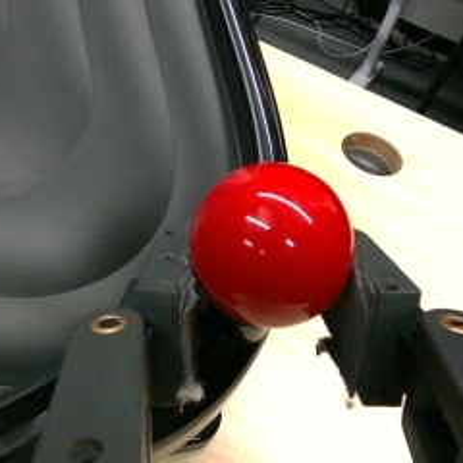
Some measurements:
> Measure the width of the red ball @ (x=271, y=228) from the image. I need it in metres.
0.033 metres
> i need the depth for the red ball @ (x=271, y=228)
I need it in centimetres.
8.0 centimetres
